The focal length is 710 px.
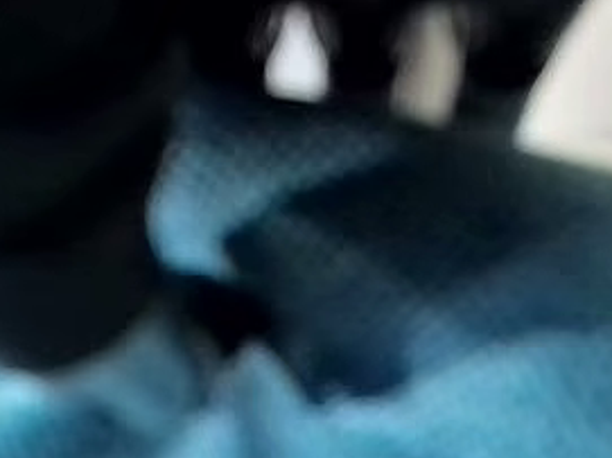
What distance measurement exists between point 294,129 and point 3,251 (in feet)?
0.156

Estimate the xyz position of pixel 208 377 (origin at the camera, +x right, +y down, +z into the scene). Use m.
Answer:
(-0.013, 0.020, 0.094)

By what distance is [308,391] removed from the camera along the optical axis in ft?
0.309

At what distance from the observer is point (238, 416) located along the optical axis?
3.65 inches

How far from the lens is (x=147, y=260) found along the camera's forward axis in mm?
79

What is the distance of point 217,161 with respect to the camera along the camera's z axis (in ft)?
0.343

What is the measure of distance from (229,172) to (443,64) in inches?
1.54

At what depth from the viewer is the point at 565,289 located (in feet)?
0.299

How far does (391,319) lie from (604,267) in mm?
28

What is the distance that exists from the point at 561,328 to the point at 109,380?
2.23 inches

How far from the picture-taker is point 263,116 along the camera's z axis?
0.345 feet

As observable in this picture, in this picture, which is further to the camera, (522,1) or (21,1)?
(522,1)

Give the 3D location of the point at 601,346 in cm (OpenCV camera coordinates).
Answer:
(3.6, 1.4, 8.6)

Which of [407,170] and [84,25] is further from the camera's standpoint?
[407,170]

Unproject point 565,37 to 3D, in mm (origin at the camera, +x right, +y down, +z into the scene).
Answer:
(35, -25, 101)

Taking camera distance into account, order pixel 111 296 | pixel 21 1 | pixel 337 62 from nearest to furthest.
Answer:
pixel 21 1 → pixel 111 296 → pixel 337 62

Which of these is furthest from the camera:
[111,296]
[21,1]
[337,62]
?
[337,62]

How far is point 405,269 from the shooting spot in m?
0.095

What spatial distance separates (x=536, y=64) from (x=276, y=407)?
2.43 inches

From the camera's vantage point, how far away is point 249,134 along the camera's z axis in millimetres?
105

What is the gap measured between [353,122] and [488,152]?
19 mm

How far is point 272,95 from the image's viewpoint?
108 millimetres
